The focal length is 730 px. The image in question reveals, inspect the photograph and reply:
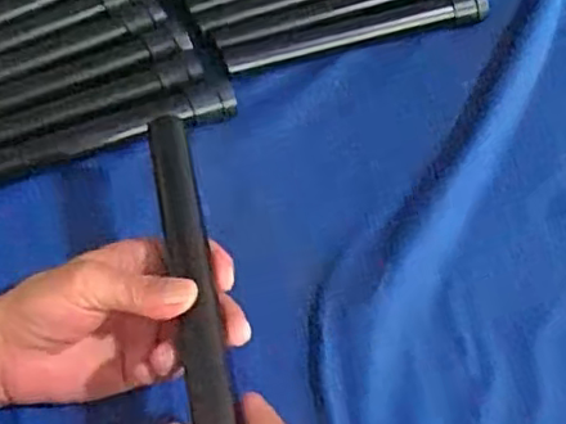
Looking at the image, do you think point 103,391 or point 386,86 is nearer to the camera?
point 103,391

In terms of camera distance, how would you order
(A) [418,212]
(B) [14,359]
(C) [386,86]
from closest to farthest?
1. (B) [14,359]
2. (A) [418,212]
3. (C) [386,86]

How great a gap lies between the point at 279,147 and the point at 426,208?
0.121 metres

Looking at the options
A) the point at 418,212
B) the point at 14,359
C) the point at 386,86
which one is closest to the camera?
the point at 14,359

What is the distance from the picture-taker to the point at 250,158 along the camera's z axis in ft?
1.788

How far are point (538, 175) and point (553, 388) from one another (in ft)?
0.570

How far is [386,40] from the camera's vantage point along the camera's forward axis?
2.075 feet

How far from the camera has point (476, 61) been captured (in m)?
0.617

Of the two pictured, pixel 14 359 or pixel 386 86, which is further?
pixel 386 86

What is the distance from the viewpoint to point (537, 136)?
56.3 cm

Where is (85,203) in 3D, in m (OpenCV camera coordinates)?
(-0.143, -0.007, 0.563)

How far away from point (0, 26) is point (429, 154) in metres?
0.354

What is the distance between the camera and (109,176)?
548 mm

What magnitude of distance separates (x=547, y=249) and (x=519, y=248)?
2.1 centimetres

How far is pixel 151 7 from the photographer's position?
614 millimetres

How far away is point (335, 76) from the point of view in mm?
610

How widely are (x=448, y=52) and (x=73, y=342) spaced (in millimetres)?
393

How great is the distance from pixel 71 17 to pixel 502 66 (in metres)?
0.360

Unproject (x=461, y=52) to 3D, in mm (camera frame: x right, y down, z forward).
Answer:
(157, -141, 623)

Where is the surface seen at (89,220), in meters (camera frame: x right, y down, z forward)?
(-0.143, 0.006, 0.572)

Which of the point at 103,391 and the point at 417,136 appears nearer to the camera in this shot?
the point at 103,391

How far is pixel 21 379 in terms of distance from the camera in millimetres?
416

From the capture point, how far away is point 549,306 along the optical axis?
0.470 m
